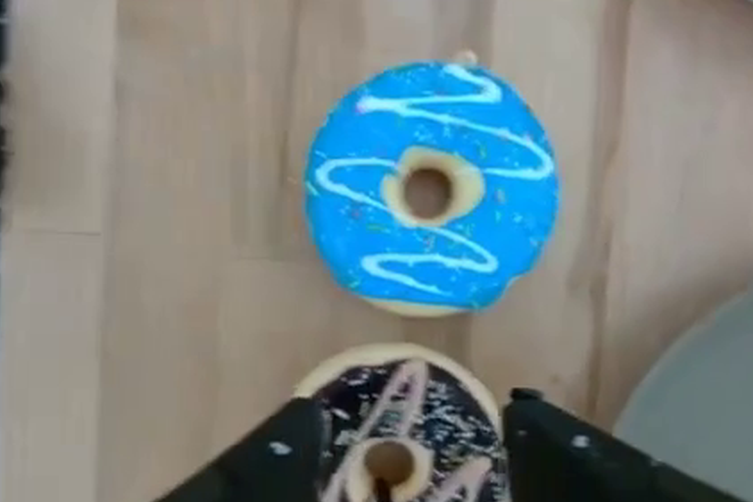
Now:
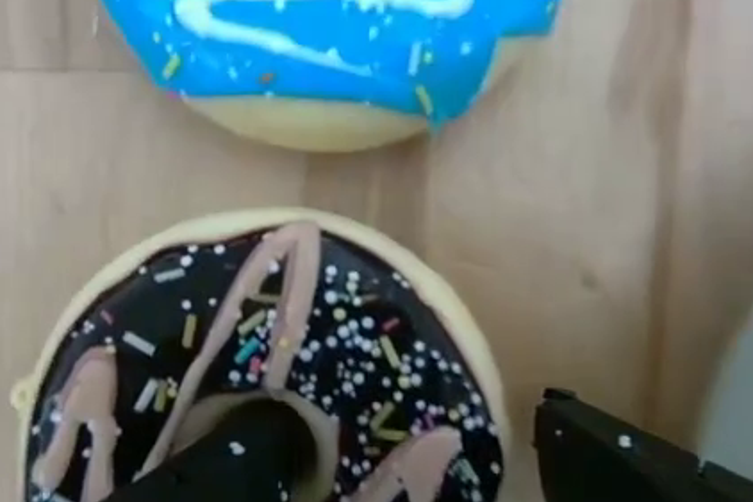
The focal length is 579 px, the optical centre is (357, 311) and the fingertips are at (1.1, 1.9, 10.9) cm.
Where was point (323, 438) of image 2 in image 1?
[423, 460]
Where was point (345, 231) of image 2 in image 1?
[437, 362]
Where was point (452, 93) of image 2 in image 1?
[486, 299]
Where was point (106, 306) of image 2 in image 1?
[324, 395]
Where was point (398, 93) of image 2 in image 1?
[462, 301]
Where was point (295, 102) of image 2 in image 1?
[413, 303]
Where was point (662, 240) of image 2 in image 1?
[595, 357]
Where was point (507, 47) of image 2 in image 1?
[514, 279]
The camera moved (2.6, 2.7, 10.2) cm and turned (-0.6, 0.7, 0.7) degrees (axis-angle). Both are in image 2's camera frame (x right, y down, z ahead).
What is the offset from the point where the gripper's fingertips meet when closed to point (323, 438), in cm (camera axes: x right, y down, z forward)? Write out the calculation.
In image 1: (423, 460)
Lens distortion: small
With the camera's turn undone = (423, 460) rotated by (0.6, -0.7, -0.7) degrees = (417, 453)
Disparity in x = 417 - 323 = 94 px
Pixels from centre = 417 - 357 = 60 px
Depth = (focal length · move right - pixels from centre · move ahead) / disparity = (579 · 2.6 - 60 · 10.2) / 94 = (1505.4 - 612) / 94 = 893.4 / 94 = 9.5 cm
Right of the camera = (x - centre x) · depth / focal length = (323 - 357) · 9.5 / 579 = -0.6 cm
Down from the camera = (y - centre y) · depth / focal length = (438 - 311) · 9.5 / 579 = 2.1 cm
Offset = (right, down, depth) - fingertips = (-0.6, 2.1, 9.5) - (1.1, 1.9, 10.9) = (-1.7, 0.2, -1.4) cm
Would closing now pinch that exact spot? yes
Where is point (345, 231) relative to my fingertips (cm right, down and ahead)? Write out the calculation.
In image 1: (437, 362)
Lens distortion: small
With the camera's turn undone = (437, 362) rotated by (0.6, -0.7, -0.7) degrees = (430, 355)
Disparity in y = 355 - 231 = 124 px
Pixels from centre = 355 - 311 = 44 px
Depth = (focal length · move down - pixels from centre · move ahead) / disparity = (579 · 2.7 - 44 · 10.2) / 124 = (1563.3 - 448.8) / 124 = 1114.5 / 124 = 9.0 cm
Right of the camera = (x - centre x) · depth / focal length = (345 - 357) · 9.0 / 579 = -0.2 cm
Down from the camera = (y - centre y) · depth / focal length = (231 - 311) · 9.0 / 579 = -1.2 cm
Offset = (right, down, depth) - fingertips = (-0.2, -1.2, 9.0) - (1.1, 1.9, 10.9) = (-1.3, -3.1, -1.9) cm
Would closing now pinch that exact spot? no
